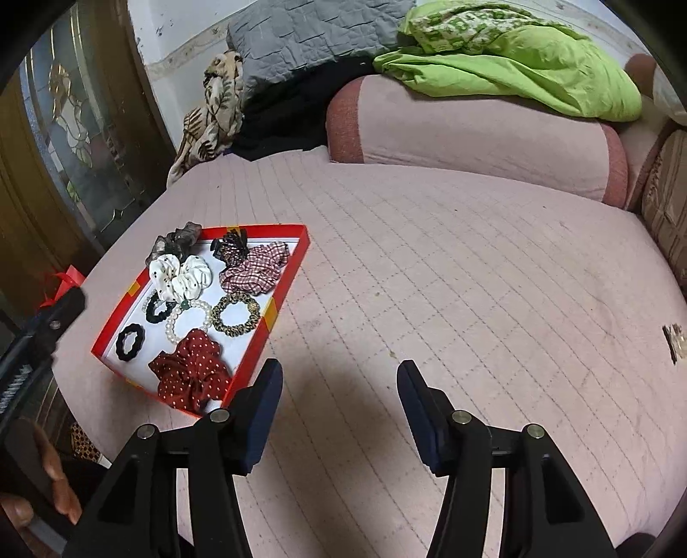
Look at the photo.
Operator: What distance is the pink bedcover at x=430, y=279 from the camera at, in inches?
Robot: Approximately 11.4 inches
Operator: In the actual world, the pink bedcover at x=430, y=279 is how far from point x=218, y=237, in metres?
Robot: Approximately 0.325 metres
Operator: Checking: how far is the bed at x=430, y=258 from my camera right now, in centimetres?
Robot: Approximately 31.1 centimetres
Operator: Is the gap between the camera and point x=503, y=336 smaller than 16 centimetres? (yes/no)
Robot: No
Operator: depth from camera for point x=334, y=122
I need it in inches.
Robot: Approximately 21.1 inches
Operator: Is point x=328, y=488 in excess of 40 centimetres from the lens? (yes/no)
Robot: No
